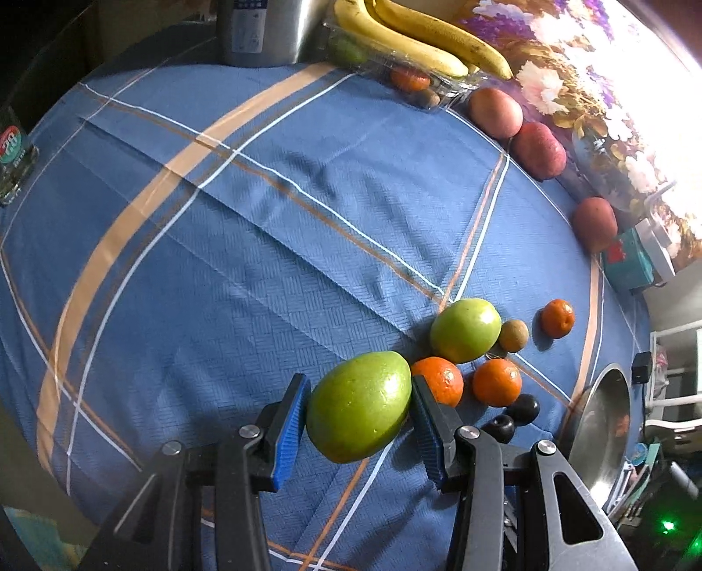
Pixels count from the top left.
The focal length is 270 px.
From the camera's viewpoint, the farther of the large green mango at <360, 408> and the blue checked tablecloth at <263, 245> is the blue checked tablecloth.
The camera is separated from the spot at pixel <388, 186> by 19.3 cm.
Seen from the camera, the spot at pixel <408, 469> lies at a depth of 15.5 cm.
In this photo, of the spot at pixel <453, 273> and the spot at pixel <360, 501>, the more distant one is the spot at pixel <453, 273>.
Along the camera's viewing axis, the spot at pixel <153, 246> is 13.8 cm out.
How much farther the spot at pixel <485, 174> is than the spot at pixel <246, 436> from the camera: 16.2 cm.
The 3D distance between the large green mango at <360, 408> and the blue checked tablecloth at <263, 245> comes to 11.6 cm.
